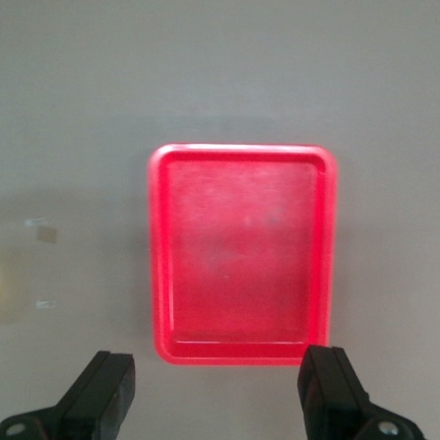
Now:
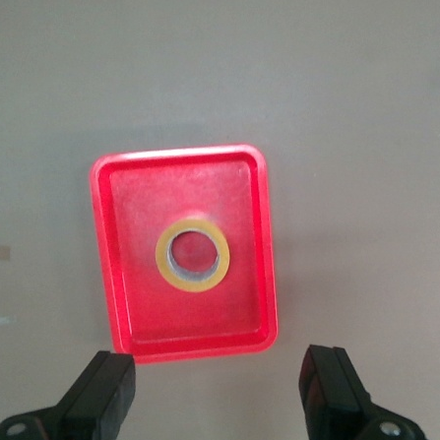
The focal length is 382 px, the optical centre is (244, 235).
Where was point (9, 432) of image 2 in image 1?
on the gripper
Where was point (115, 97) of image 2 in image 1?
[183, 83]
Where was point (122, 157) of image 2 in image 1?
[184, 146]
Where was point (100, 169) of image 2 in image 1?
[160, 158]
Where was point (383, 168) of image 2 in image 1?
out of view
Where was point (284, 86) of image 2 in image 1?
[364, 87]
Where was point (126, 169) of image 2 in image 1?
[187, 160]
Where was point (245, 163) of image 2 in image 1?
[313, 166]
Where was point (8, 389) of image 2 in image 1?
[41, 375]
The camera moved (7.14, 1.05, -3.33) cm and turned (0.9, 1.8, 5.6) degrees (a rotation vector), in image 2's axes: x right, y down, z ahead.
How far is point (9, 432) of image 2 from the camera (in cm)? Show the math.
Match in image 1: it moves with the camera, so can't triangulate
Estimated depth ≈ 10.7 cm
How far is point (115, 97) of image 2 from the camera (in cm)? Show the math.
Match in image 1: (183, 83)
Lens distortion: small
Without the rotation = (183, 83) rotated by (-0.9, -1.8, -5.6) degrees = (157, 96)
Parallax in x = 157 − 115 = 42 px
Pixels from centre = 157 − 244 = -87 px
Depth = (focal length × move right − pixels from centre × move ahead) ÷ parallax = (382 × 7.14 − (-87) × (-3.33)) ÷ 42 = (2727.48 − 289.71) ÷ 42 = 2437.77 ÷ 42 = 58.0 cm
